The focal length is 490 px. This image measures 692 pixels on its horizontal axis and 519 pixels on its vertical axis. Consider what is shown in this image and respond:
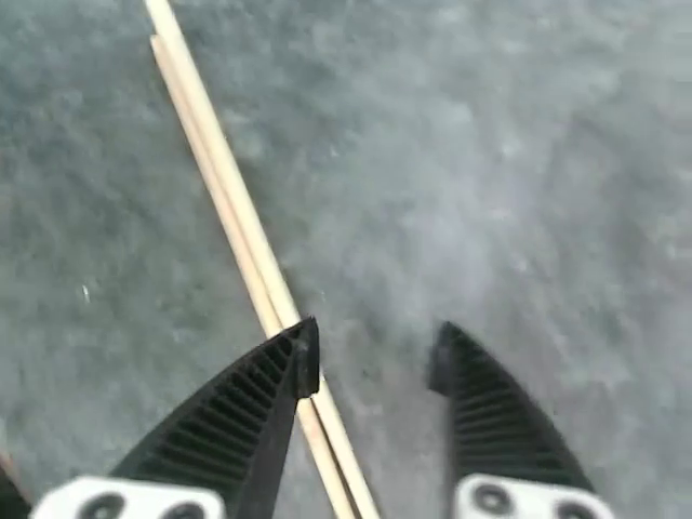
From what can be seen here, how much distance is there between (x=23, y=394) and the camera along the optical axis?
0.157 meters

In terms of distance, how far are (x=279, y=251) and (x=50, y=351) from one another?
0.258 feet

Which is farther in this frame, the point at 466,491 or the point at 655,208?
the point at 655,208

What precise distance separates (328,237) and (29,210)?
0.089m

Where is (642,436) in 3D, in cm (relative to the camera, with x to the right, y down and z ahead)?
(10.6, 6.4, 17.3)

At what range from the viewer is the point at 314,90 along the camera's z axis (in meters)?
0.144

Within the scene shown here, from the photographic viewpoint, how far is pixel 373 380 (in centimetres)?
16.2

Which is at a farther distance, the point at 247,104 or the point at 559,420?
the point at 559,420

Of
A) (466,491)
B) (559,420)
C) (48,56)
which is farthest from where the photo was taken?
(559,420)

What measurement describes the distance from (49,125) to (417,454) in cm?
15.6

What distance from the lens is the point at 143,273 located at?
15.1cm

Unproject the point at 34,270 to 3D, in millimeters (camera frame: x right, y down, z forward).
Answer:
(-93, 5, 150)

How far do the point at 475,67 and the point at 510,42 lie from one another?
0.040 feet

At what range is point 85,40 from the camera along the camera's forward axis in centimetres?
13.8

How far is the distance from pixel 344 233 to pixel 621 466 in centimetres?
13.1

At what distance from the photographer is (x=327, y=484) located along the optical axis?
0.163 metres

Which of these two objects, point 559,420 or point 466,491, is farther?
point 559,420

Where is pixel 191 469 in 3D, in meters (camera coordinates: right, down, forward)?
(-0.025, 0.035, 0.081)

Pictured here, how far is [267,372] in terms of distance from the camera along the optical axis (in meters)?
0.112

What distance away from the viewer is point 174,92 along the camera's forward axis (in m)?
0.141

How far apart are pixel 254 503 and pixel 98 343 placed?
9.5cm

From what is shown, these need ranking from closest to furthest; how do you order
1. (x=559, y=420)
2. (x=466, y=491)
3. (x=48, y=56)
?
(x=466, y=491), (x=48, y=56), (x=559, y=420)

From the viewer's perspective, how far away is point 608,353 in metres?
0.164
